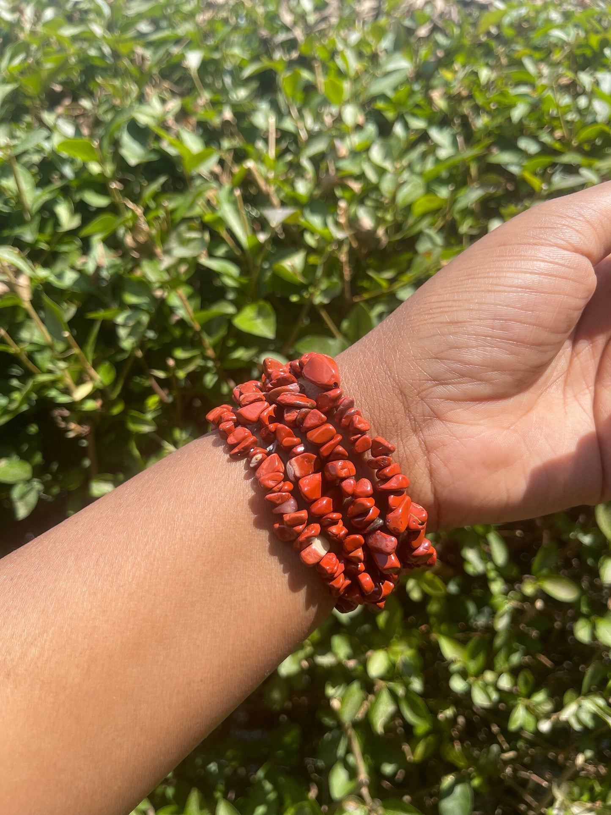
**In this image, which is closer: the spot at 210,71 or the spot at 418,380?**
spot at 418,380

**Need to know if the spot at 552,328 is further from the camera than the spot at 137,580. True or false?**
true

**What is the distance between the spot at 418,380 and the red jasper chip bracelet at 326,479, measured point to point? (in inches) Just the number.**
1.6

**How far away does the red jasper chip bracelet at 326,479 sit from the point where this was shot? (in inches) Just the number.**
6.9

